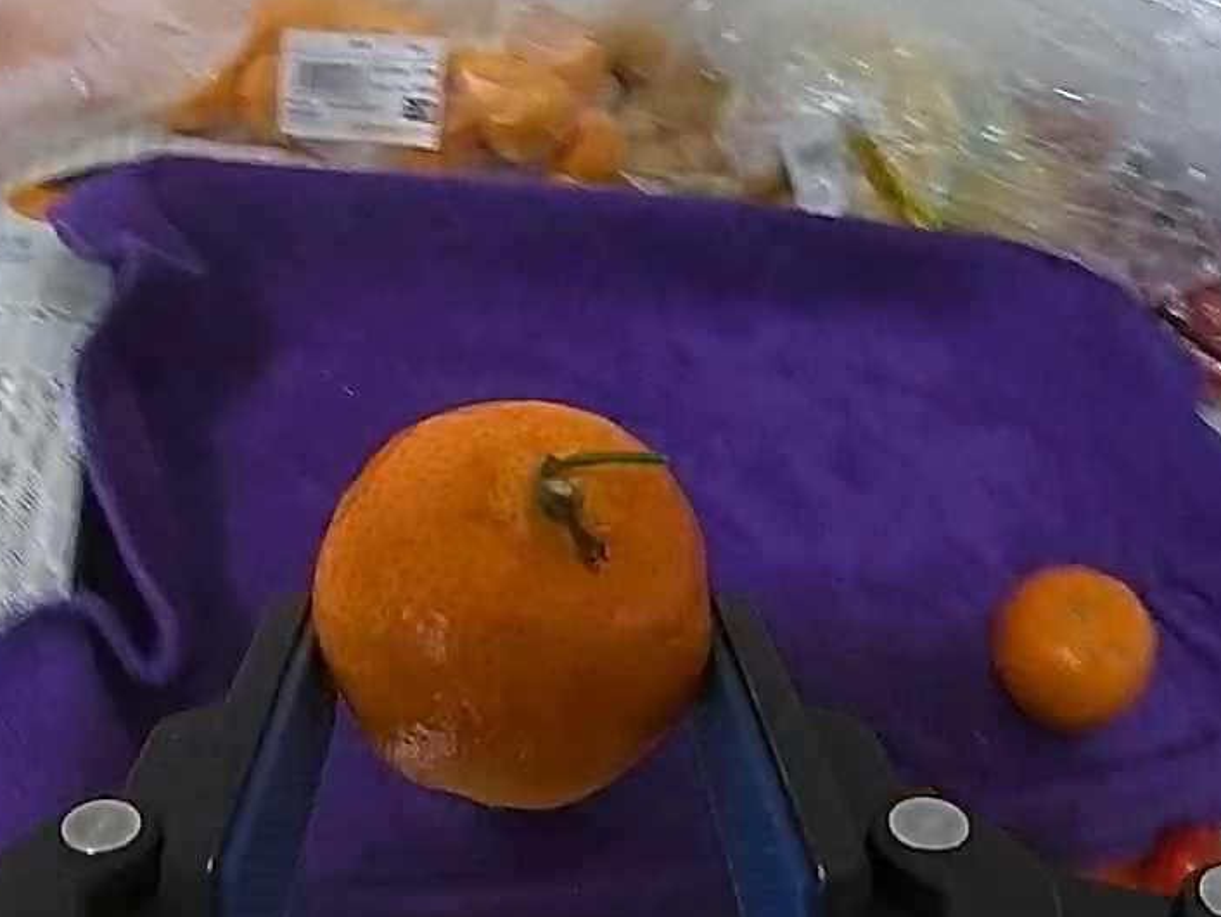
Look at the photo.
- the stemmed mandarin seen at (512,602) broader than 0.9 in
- yep
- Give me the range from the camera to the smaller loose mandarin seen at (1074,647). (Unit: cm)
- 22.2 cm
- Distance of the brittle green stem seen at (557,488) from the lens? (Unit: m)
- 0.097 m
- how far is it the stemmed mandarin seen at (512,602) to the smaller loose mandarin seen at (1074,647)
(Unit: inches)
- 7.6 in
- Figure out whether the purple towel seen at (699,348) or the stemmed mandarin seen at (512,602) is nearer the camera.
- the stemmed mandarin
